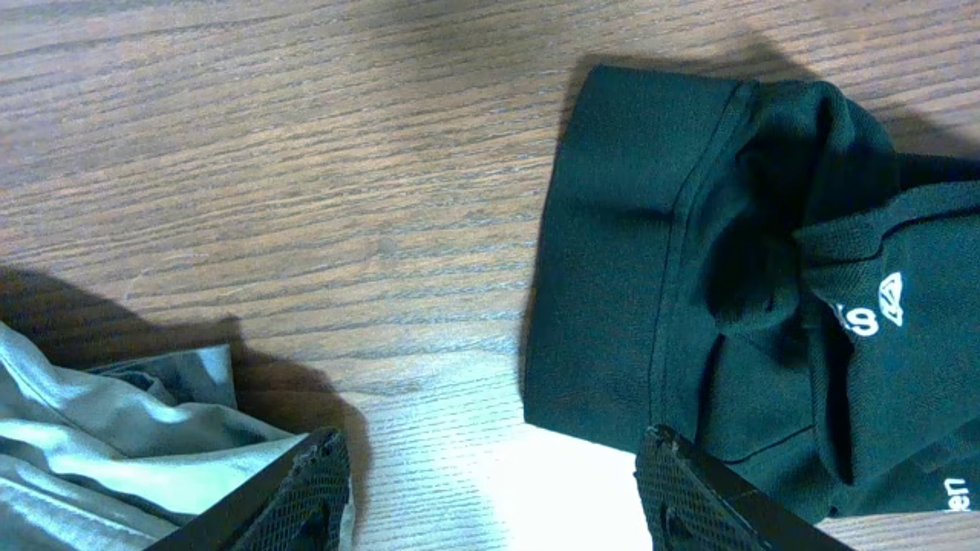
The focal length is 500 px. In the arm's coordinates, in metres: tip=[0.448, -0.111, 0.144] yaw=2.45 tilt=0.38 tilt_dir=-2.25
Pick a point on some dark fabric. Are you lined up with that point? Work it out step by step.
Dark fabric: at (743, 227)
Spot straight below the gripper: (492, 321)
Gap right in the image ≈ 0.114 m
Gap up in the image ≈ 0.048 m
Image right, in the arm's axes = (cos(yaw), sin(yaw)) = (cos(2.45), sin(2.45)) = (-0.770, 0.638)
Image up, in the arm's axes = (-sin(yaw), cos(yaw)) = (-0.638, -0.770)
Move = gap right · image right + gap up · image up = 0.114 · (-0.770, 0.638) + 0.048 · (-0.638, -0.770) = (-0.118, 0.036) m
Target = tip + move = (0.448, -0.111) + (-0.118, 0.036) = (0.330, -0.075) m
Length of the move = √((-0.118)² + 0.036²) = 0.123 m
Lined up (within 0.02 m)? 0.123 ≥ 0.02, so no
